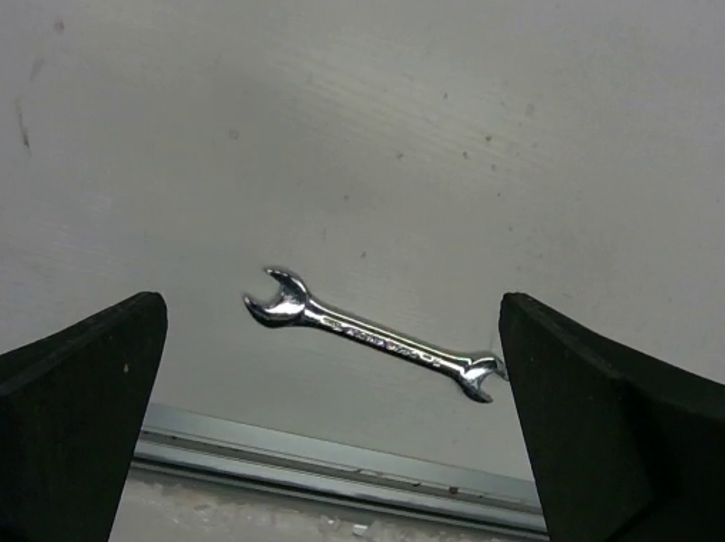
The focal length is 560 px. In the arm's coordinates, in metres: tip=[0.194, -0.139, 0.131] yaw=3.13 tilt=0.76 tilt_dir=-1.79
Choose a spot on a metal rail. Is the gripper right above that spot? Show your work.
Metal rail: pixel (321, 465)
Spot straight below the gripper: (289, 237)
Error right in the image ~ 0.015 m
Error up in the image ~ -0.132 m
Image right, in the arm's axes = (cos(yaw), sin(yaw)) = (cos(3.13), sin(3.13)) = (-1.000, 0.012)
Image up, in the arm's axes = (-sin(yaw), cos(yaw)) = (-0.012, -1.000)
Move = error right * image right + error up * image up = 0.015 * (-1.000, 0.012) + (-0.132) * (-0.012, -1.000) = (-0.013, 0.132) m
Goal = tip + move = (0.194, -0.139) + (-0.013, 0.132) = (0.181, -0.007) m
Length of the move = sqrt((-0.013)**2 + 0.132**2) = 0.133 m
Lined up (within 0.02 m)? 0.133 >= 0.02, so no
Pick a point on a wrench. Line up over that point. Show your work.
Wrench: pixel (376, 344)
Spot straight below the gripper: (289, 237)
Error right in the image ~ 0.046 m
Error up in the image ~ -0.062 m
Image right, in the arm's axes = (cos(yaw), sin(yaw)) = (cos(3.13), sin(3.13)) = (-1.000, 0.012)
Image up, in the arm's axes = (-sin(yaw), cos(yaw)) = (-0.012, -1.000)
Move = error right * image right + error up * image up = 0.046 * (-1.000, 0.012) + (-0.062) * (-0.012, -1.000) = (-0.045, 0.063) m
Goal = tip + move = (0.194, -0.139) + (-0.045, 0.063) = (0.149, -0.076) m
Length of the move = sqrt((-0.045)**2 + 0.063**2) = 0.077 m
Lined up before moving (within 0.02 m)? 0.077 >= 0.02, so no
